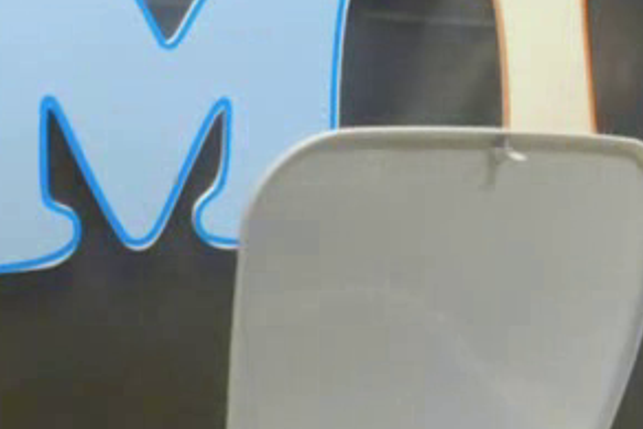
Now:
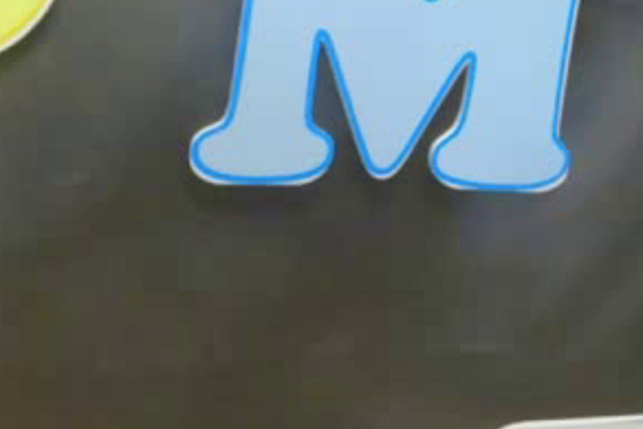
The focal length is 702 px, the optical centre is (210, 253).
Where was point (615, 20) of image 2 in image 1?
[396, 40]
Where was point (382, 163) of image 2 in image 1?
[137, 233]
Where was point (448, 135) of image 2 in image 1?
[210, 192]
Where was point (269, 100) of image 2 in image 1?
out of view
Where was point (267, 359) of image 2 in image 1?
out of view
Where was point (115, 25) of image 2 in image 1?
out of view
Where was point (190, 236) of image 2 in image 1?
out of view
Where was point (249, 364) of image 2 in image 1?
out of view
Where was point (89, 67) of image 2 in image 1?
out of view
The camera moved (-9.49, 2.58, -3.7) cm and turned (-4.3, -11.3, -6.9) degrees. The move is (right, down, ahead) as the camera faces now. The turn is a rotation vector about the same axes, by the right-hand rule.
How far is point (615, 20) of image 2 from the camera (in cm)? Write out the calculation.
Same point in image 1: (396, 40)
Lens distortion: too large to triangulate
Estimated depth ≈ 58.1 cm
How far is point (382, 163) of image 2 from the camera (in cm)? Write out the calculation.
Same point in image 1: (137, 233)
Lens distortion: too large to triangulate
Estimated depth ≈ 60.7 cm
